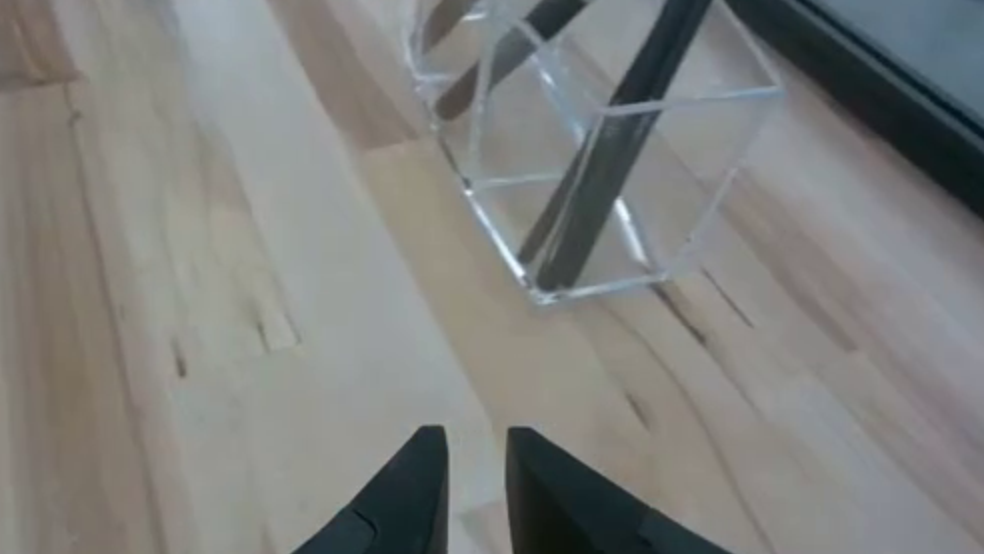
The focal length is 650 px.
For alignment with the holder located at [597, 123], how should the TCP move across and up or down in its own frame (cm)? The gripper should go 4.4 centimetres right and 4.8 centimetres up.
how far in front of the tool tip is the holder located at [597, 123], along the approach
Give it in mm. 108 millimetres more.
